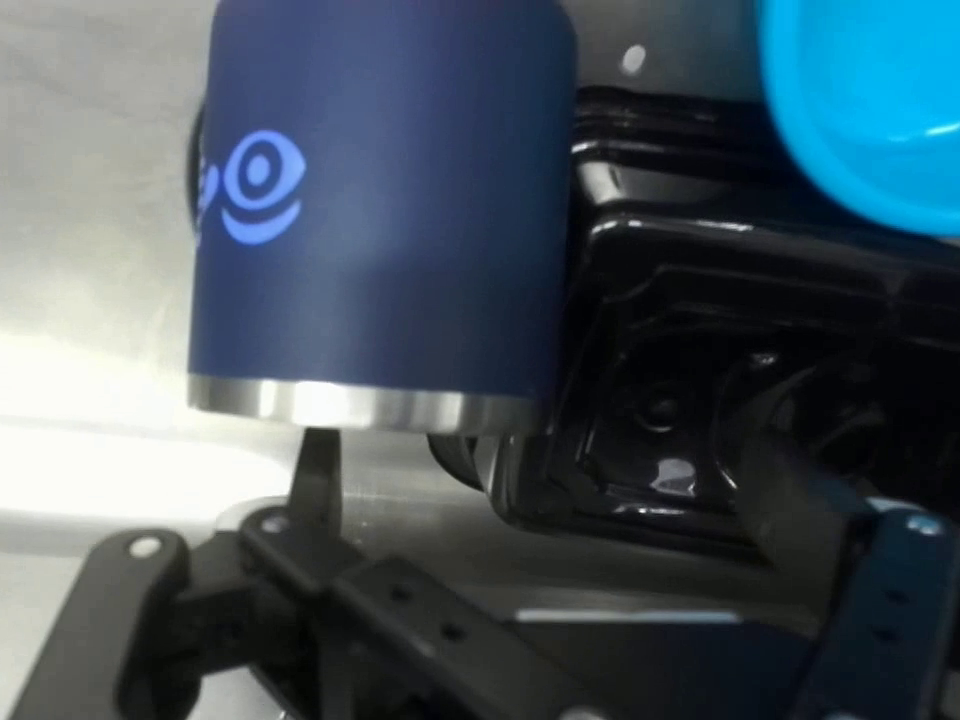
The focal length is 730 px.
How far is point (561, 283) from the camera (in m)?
0.172
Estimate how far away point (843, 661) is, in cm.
7.7
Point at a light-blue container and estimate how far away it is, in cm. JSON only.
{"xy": [919, 100], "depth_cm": 20.8}
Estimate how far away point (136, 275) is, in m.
0.238
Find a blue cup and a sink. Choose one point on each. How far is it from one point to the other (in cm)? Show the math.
Blue cup: pixel (387, 230), depth ≈ 13.9 cm
Sink: pixel (9, 271), depth ≈ 23.7 cm
Gap across the image ≈ 12.5 cm
Depth gap = 23.7 - 13.9 = 9.8 cm
Straight-line distance = √(gap across the image² + depth gap²) = √(12.5² + 9.8²) = 15.9 cm
